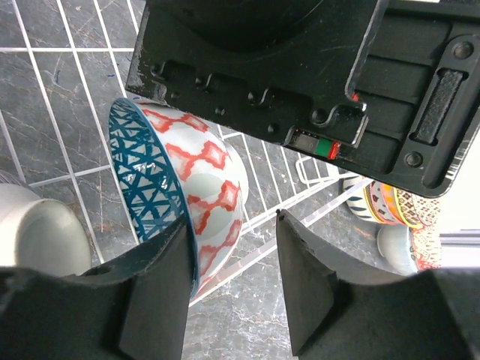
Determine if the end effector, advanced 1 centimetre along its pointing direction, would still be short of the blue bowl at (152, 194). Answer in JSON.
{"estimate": true}
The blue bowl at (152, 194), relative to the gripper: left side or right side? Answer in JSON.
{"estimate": "left"}
